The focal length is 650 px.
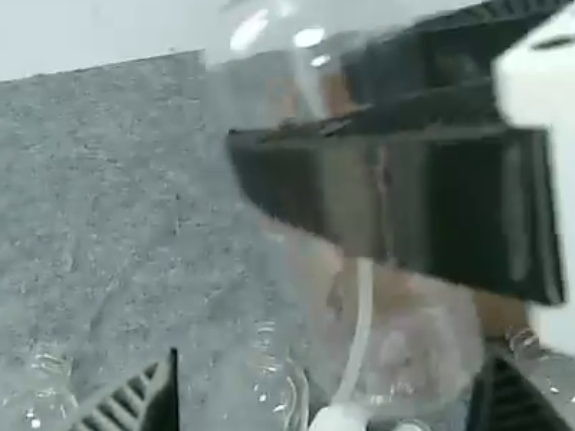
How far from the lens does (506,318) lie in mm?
351

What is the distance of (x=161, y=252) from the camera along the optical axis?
40.6 cm

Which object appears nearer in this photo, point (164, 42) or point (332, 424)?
point (332, 424)

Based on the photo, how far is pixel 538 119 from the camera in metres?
0.079

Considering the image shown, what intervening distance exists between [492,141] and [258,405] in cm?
26.0

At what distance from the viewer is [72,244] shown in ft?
1.337

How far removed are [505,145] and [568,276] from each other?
0.060ft

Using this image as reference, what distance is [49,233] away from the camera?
41.4cm

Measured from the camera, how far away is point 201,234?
41.8cm

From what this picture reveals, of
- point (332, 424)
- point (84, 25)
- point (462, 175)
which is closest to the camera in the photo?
point (462, 175)

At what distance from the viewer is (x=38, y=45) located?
1.861ft

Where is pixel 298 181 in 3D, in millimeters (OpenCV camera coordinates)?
(2, -6, 122)

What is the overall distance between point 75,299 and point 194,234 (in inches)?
3.40

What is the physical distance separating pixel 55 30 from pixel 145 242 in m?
0.258

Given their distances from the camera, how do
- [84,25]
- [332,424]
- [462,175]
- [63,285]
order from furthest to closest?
[84,25] → [63,285] → [332,424] → [462,175]

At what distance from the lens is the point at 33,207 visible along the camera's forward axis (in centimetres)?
43.0

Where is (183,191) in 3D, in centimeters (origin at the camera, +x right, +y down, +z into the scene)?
(-7.2, -1.6, 44.7)

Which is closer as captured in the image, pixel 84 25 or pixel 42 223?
pixel 42 223

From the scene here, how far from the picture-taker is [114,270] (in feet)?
1.290

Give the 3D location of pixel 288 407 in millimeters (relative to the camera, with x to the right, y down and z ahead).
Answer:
(0, 95, 317)

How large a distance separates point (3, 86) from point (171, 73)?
0.137 m

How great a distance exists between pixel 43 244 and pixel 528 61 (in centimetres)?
37.7

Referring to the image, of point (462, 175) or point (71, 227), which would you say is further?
point (71, 227)
